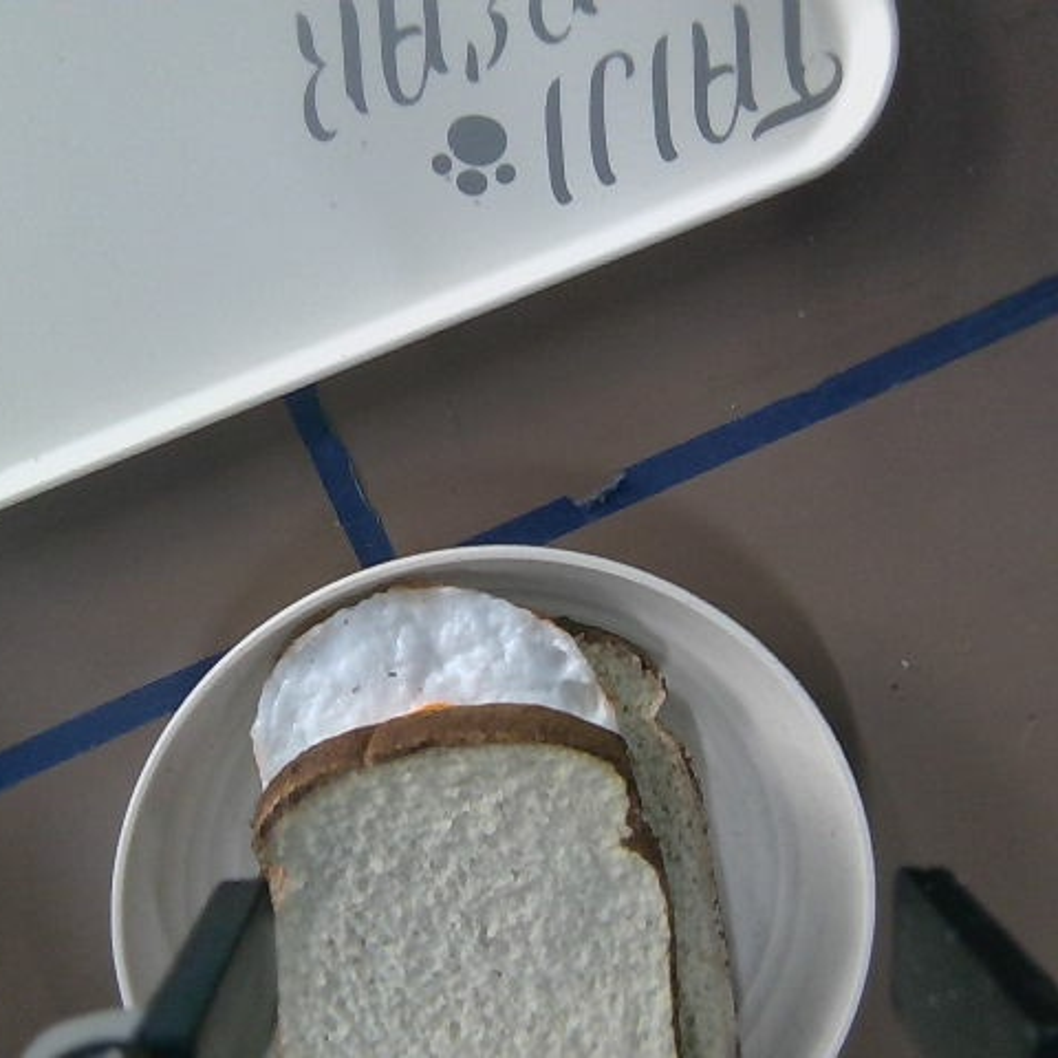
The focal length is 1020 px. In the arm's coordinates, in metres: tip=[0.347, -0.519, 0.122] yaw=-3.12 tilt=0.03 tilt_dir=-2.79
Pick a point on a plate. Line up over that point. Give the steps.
Plate: pixel (776, 781)
Where the gripper would land: (546, 761)
Error right in the picture ≈ 0.066 m
Error up in the picture ≈ -0.020 m
Picture right, in the arm's axes = (cos(yaw), sin(yaw)) = (cos(-3.12), sin(-3.12)) = (-1.000, -0.022)
Picture up, in the arm's axes = (-sin(yaw), cos(yaw)) = (0.022, -1.000)
Move = error right × picture right + error up × picture up = 0.066 × (-1.000, -0.022) + (-0.020) × (0.022, -1.000) = (-0.066, 0.019) m
New position = tip + move = (0.347, -0.519) + (-0.066, 0.019) = (0.281, -0.500) m
Distance to move = √((-0.066)² + 0.019²) = 0.069 m
Lined up before the move (within 0.02 m)? 0.069 ≥ 0.02, so no
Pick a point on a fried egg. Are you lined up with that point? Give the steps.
Fried egg: pixel (411, 649)
Where the gripper would land: (546, 761)
Error right in the picture ≈ -0.032 m
Error up in the picture ≈ 0.022 m
Picture right, in the arm's axes = (cos(yaw), sin(yaw)) = (cos(-3.12), sin(-3.12)) = (-1.000, -0.022)
Picture up, in the arm's axes = (-sin(yaw), cos(yaw)) = (0.022, -1.000)
Move = error right × picture right + error up × picture up = -0.032 × (-1.000, -0.022) + 0.022 × (0.022, -1.000) = (0.032, -0.021) m
New position = tip + move = (0.347, -0.519) + (0.032, -0.021) = (0.379, -0.540) m
Distance to move = √(0.032² + (-0.021)²) = 0.038 m
Lined up (within 0.02 m)? 0.038 ≥ 0.02, so no
